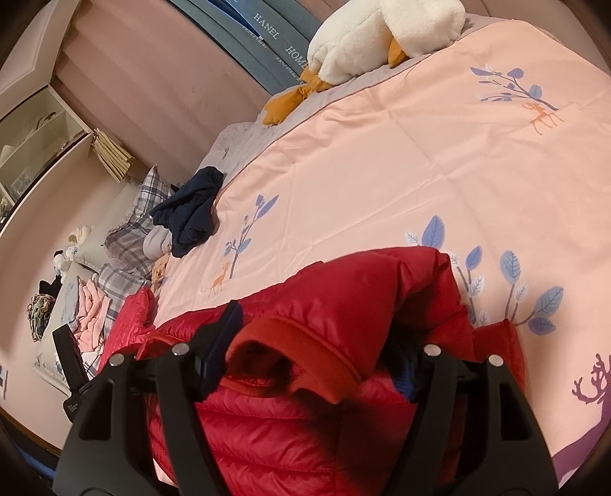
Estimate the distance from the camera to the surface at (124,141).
1197 millimetres
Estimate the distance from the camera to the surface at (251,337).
74 millimetres
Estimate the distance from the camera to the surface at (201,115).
1155 millimetres
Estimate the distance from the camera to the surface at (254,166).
561 millimetres
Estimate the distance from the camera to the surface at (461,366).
67 millimetres
